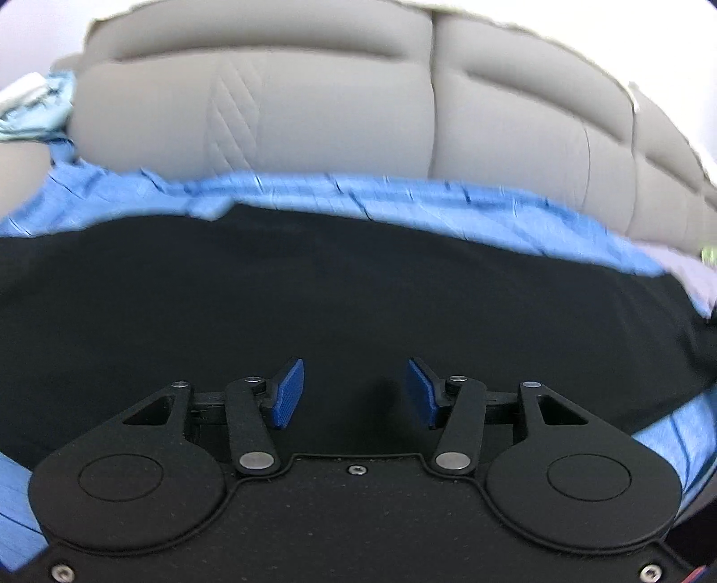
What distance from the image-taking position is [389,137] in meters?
0.53

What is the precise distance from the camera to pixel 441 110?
1.803 feet

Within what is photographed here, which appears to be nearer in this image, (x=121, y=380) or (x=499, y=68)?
(x=121, y=380)

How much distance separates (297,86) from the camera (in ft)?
1.53

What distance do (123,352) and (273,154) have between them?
40.3cm

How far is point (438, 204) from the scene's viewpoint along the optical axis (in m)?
0.48

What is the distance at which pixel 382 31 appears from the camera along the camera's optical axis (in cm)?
48.6

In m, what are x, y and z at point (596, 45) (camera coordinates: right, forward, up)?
(0.649, 0.556, 0.650)

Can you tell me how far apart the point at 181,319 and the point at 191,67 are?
0.48 m

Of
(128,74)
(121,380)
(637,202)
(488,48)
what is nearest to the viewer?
(121,380)

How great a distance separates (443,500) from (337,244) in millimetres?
238

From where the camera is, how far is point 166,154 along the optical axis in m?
0.45

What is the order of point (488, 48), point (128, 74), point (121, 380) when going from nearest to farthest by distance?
point (121, 380)
point (128, 74)
point (488, 48)

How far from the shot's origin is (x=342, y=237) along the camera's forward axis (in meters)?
0.28

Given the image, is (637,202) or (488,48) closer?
(488,48)

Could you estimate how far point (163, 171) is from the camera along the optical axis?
1.496 feet

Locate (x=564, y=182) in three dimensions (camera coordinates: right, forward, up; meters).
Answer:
(0.452, 0.609, 0.221)

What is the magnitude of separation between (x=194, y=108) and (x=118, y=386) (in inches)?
18.15

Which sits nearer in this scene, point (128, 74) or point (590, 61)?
point (128, 74)

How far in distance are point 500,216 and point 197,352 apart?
45.1 cm

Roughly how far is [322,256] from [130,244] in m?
0.17

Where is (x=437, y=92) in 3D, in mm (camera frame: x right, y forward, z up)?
(148, 547, 362)

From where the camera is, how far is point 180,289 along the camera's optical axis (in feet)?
0.69
